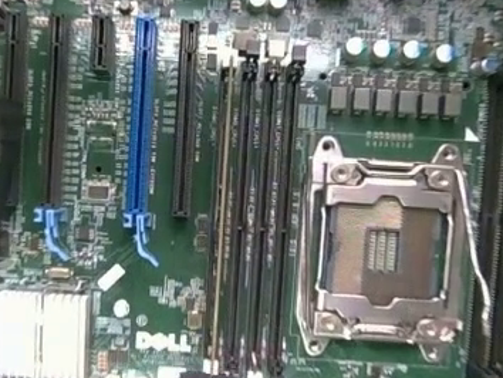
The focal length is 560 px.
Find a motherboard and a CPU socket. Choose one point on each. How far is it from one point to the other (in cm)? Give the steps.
Motherboard: pixel (296, 179), depth ≈ 26.4 cm
CPU socket: pixel (381, 236), depth ≈ 26.2 cm
Gap across the image ≈ 4.8 cm
Depth gap = 26.4 - 26.2 = 0.2 cm
Total distance = sqrt(gap across the image^2 + depth gap^2) = sqrt(4.8^2 + 0.2^2) = 4.8 cm
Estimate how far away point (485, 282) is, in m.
0.258
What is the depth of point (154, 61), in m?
0.261
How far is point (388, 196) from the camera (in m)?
0.260
